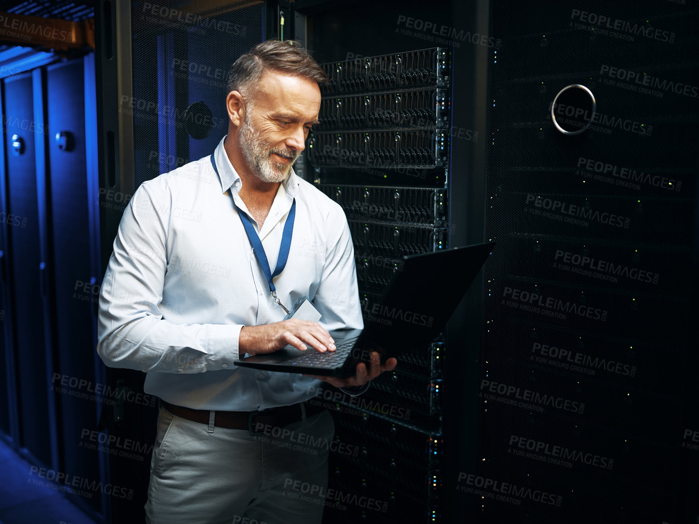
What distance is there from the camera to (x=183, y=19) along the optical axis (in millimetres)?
1927

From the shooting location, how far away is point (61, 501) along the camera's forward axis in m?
3.25

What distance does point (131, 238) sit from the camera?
1589 millimetres

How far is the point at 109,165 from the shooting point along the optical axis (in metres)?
1.77

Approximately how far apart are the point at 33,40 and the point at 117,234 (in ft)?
4.43

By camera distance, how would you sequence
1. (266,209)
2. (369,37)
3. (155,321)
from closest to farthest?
(155,321) < (266,209) < (369,37)

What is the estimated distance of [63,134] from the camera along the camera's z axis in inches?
111

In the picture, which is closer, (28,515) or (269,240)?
(269,240)

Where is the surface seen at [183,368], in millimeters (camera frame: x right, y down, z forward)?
(-426, 274, 1565)

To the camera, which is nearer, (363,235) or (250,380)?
(250,380)

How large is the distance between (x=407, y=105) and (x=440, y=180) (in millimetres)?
273

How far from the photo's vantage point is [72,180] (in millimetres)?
2848

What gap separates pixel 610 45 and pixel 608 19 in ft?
0.22

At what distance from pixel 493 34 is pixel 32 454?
11.4 feet

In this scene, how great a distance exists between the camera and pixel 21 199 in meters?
3.35

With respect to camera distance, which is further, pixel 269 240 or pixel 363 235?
pixel 363 235

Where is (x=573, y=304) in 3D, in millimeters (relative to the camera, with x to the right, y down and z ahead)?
(629, 119, 1710)

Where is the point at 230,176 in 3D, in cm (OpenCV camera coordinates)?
(-34, -25, 176)

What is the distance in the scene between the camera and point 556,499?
1.77 m

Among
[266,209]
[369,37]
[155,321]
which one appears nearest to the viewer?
[155,321]

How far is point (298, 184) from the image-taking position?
1.93 m

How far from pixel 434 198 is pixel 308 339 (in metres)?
0.72

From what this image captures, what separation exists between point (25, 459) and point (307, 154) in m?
2.73
